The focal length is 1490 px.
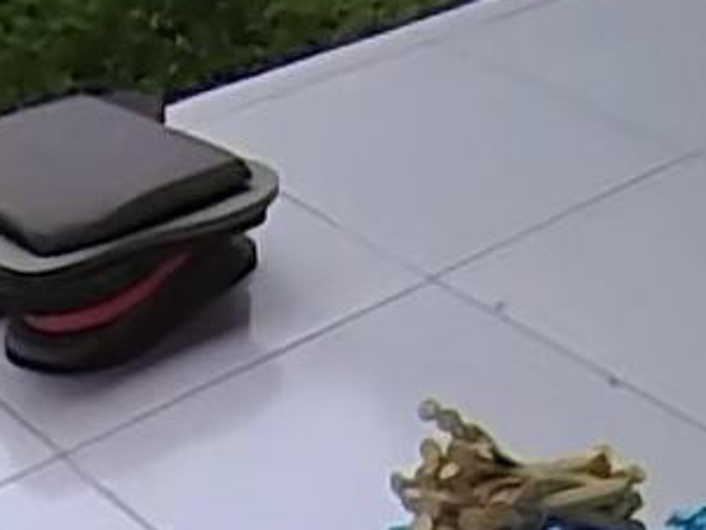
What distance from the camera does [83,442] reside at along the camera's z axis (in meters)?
1.106

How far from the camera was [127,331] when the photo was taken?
1.204 m

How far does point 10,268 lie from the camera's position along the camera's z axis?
1.134 m

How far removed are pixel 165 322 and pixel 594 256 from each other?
1.326 ft

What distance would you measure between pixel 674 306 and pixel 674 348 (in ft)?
0.140

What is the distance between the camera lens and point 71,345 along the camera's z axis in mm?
1169

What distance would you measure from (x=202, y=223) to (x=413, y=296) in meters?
0.198

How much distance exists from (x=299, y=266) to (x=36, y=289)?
28.0cm

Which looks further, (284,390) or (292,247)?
(292,247)

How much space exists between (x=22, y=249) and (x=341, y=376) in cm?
28.7

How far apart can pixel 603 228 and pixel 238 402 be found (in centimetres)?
39.9

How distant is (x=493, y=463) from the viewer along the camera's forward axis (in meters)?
0.809

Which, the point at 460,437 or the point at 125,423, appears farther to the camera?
the point at 125,423

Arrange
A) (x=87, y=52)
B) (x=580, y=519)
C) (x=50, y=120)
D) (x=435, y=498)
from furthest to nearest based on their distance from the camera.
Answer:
(x=87, y=52) > (x=50, y=120) > (x=580, y=519) > (x=435, y=498)

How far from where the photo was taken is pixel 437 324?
128.3 centimetres

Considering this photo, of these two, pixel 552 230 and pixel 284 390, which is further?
pixel 552 230

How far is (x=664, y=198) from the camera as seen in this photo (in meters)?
1.403

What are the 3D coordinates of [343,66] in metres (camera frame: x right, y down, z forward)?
(-0.010, -0.214, 1.619)

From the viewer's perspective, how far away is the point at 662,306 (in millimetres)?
1422

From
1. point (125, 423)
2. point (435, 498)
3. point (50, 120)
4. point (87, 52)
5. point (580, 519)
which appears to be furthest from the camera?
point (87, 52)

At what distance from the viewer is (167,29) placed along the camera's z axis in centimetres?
225.9

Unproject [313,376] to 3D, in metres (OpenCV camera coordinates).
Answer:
(-0.033, 0.092, 1.238)

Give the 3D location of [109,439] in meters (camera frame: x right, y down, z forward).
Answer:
(-0.182, 0.130, 1.115)
